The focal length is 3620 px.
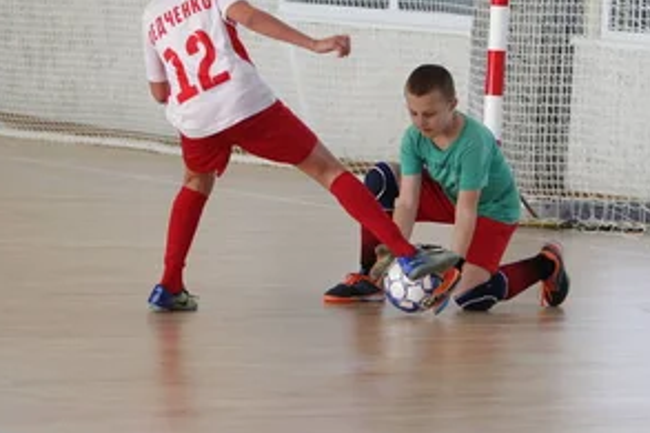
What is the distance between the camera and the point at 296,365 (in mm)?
9247

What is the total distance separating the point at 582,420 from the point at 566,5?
8447mm

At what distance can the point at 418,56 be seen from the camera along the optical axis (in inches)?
756

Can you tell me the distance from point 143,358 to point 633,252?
5082 millimetres

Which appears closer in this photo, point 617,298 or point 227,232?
point 617,298

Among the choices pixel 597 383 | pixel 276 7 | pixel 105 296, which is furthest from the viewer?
pixel 276 7

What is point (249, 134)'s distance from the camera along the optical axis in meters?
10.4

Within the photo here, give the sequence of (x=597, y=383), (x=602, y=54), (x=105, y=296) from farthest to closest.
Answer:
(x=602, y=54), (x=105, y=296), (x=597, y=383)

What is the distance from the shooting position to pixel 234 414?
8.13m

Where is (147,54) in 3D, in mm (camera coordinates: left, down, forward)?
(517, -471, 10547)

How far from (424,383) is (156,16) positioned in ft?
5.92

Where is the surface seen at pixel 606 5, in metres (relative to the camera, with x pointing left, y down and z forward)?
(-1.33, -0.99, 17.03)

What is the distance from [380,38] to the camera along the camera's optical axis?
63.9 ft

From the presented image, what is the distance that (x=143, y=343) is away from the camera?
963 cm

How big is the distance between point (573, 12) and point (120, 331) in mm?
7198

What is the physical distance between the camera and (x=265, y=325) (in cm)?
1031

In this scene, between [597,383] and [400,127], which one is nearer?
[597,383]

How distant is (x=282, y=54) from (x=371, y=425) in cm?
1237

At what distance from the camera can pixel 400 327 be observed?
10379 mm

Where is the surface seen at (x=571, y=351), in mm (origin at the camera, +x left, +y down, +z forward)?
(-677, 372, 9962)

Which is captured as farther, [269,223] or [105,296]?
[269,223]

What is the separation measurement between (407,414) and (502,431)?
0.32 m

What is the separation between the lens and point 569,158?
16.6 metres
